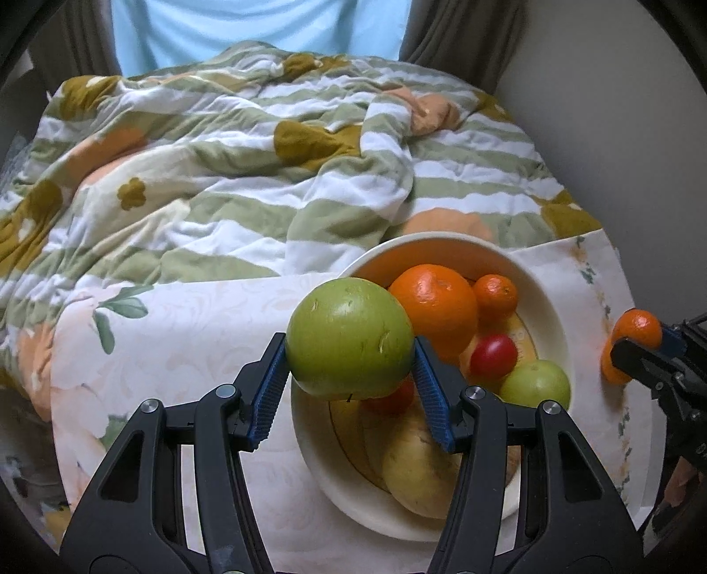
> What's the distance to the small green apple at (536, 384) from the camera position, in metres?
0.122 m
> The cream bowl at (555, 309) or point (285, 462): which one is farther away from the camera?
The cream bowl at (555, 309)
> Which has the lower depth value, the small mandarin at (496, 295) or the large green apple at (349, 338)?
The large green apple
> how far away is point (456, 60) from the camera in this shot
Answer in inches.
34.6 in
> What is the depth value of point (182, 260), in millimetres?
357 mm
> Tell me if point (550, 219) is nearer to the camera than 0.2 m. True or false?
False
